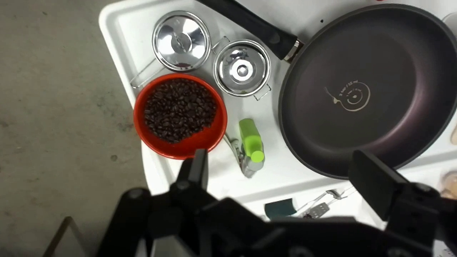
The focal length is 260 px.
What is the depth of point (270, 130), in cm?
53.2
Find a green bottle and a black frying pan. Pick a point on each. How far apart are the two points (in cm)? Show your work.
Green bottle: at (250, 136), depth ≈ 44.4 cm
Black frying pan: at (357, 89), depth ≈ 50.0 cm
Gap in the image plane ≈ 22.8 cm
Depth gap = 50.0 - 44.4 = 5.6 cm
Distance = sqrt(gap in the image plane^2 + depth gap^2) = sqrt(22.8^2 + 5.6^2) = 23.5 cm
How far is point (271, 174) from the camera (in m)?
0.579
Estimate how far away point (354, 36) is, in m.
0.459
